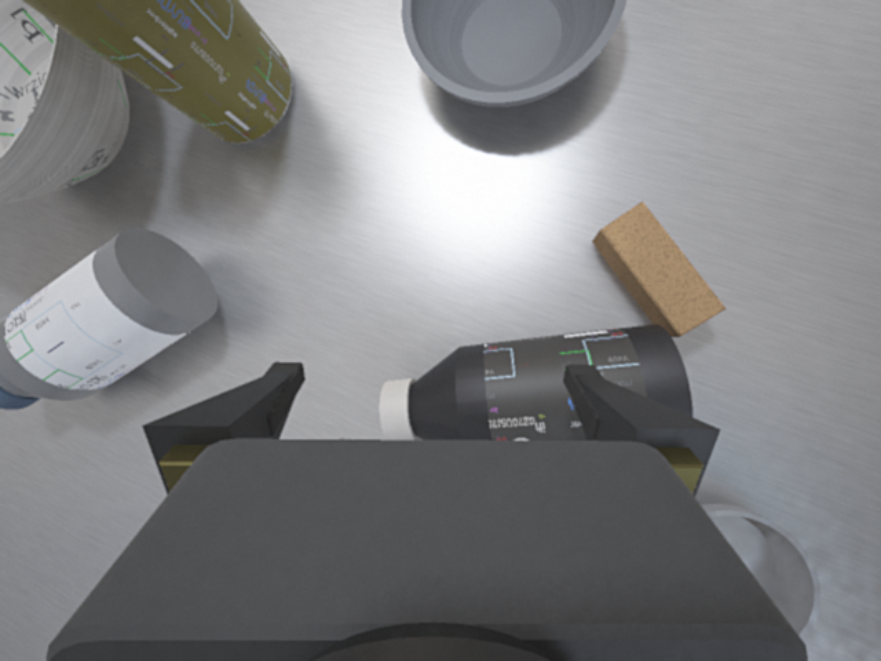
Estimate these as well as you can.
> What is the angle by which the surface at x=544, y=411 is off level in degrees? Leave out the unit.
3
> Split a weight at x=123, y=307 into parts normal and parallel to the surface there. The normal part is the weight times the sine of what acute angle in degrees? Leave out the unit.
56
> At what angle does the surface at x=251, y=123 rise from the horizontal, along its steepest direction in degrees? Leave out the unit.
90
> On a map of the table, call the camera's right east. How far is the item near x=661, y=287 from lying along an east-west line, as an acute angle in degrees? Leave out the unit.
57
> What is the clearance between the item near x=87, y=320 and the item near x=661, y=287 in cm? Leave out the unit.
21.7
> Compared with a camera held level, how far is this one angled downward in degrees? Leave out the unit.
79
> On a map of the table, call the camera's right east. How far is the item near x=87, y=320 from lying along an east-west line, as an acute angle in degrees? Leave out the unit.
30
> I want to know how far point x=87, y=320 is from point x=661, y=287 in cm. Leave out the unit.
27.7
